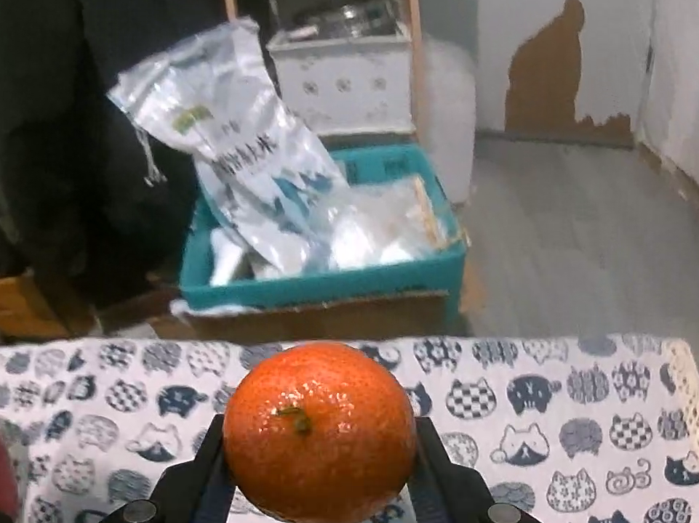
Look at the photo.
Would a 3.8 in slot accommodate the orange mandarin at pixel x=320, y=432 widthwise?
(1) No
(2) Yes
2
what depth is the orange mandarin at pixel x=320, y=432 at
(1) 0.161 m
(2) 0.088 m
2
